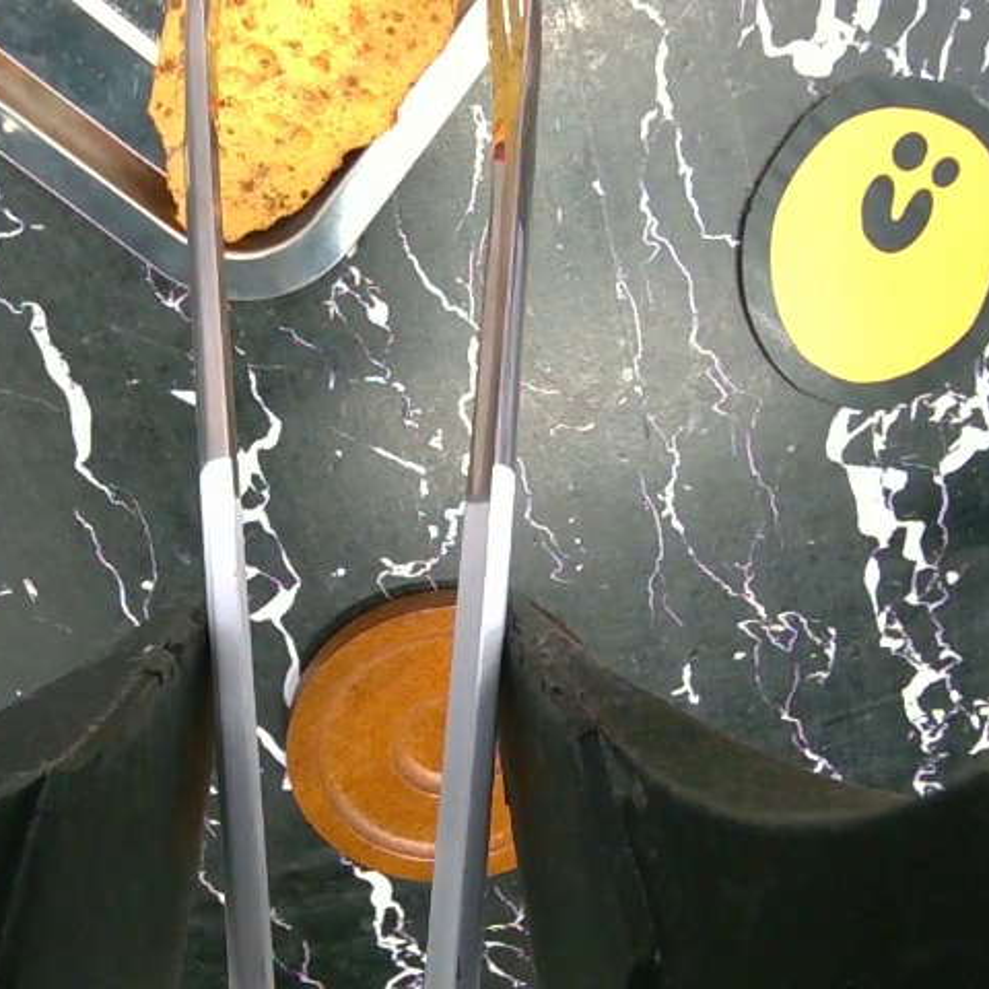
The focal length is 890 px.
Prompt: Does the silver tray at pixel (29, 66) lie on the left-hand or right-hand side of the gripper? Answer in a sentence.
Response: The silver tray at pixel (29, 66) is positioned to the gripper's left.

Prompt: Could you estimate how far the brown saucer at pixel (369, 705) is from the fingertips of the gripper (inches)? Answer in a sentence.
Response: The separation between the fingertips and the brown saucer at pixel (369, 705) measures 5.8 in.

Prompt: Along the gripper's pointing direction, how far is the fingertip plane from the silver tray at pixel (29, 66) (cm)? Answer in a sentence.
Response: Looking down the gripper's axis, the fingertips are behind the silver tray at pixel (29, 66) by 14.9 cm.

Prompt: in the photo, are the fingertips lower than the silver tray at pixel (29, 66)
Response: Yes.

